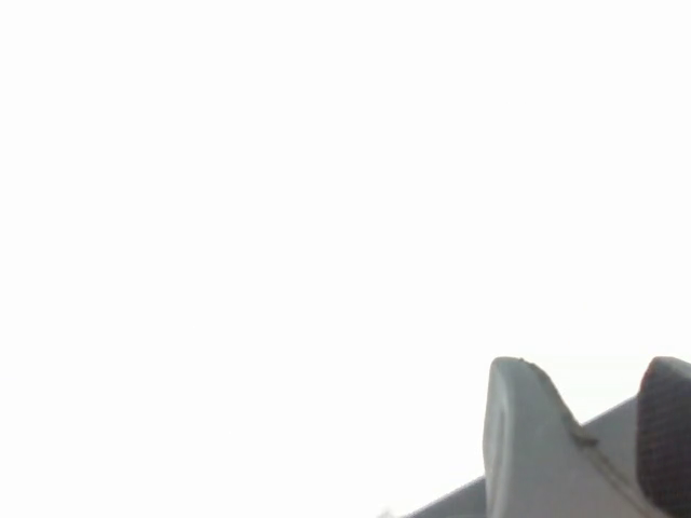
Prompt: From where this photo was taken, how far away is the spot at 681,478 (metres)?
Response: 0.104 metres.

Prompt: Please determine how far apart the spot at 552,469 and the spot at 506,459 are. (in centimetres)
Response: 0.7 centimetres.

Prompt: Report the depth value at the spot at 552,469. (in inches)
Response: 2.9 inches.

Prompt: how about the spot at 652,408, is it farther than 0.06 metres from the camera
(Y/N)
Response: Y.

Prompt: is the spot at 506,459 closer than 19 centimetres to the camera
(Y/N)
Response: Y.

